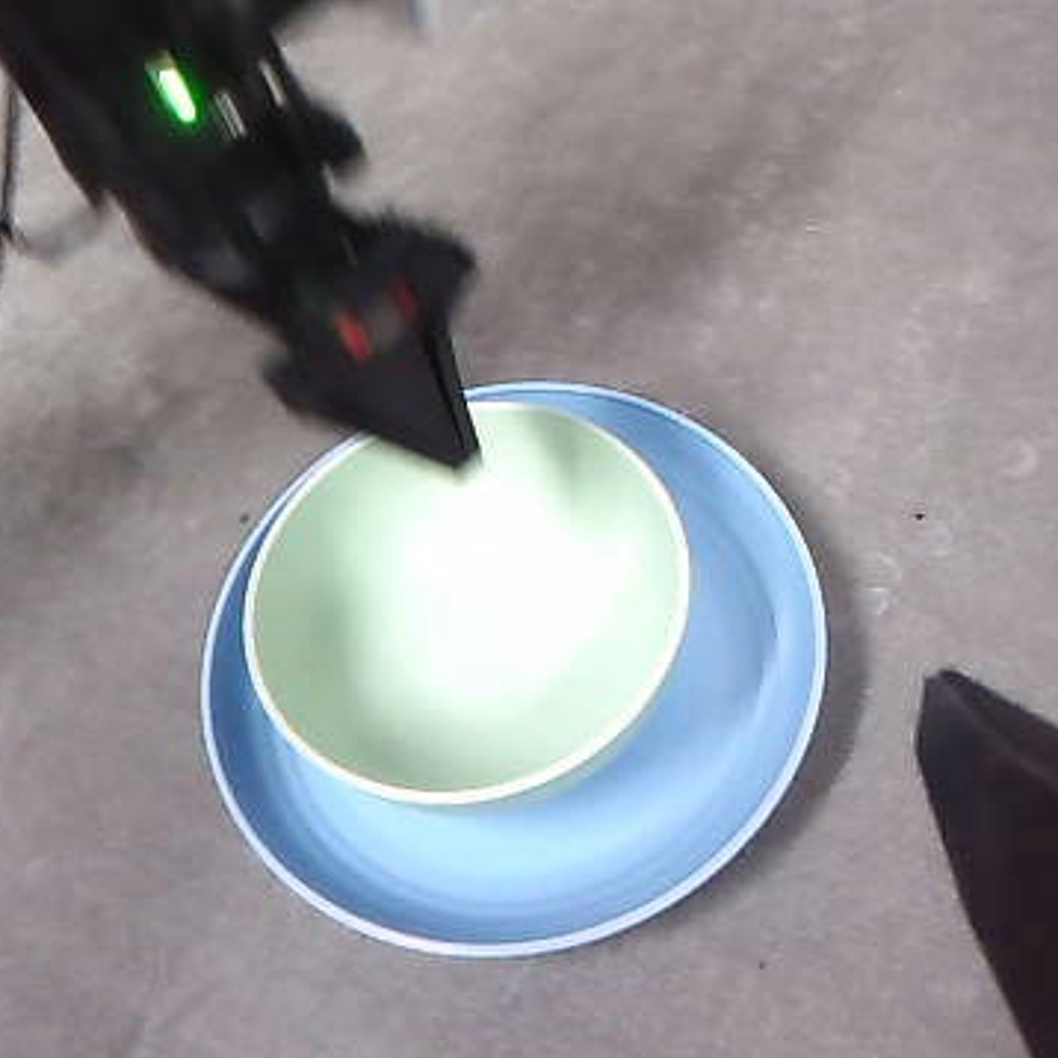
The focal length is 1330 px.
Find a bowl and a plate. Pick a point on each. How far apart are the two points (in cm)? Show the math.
Bowl: at (465, 598), depth ≈ 44.9 cm
Plate: at (734, 698), depth ≈ 42.1 cm
Gap in the image plane ≈ 8.8 cm
Depth gap = 44.9 - 42.1 = 2.8 cm
Distance = √(gap in the image plane² + depth gap²) = √(8.8² + 2.8²) = 9.2 cm
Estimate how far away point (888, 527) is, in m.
0.447
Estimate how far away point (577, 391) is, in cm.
47.9
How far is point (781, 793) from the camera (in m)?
0.376
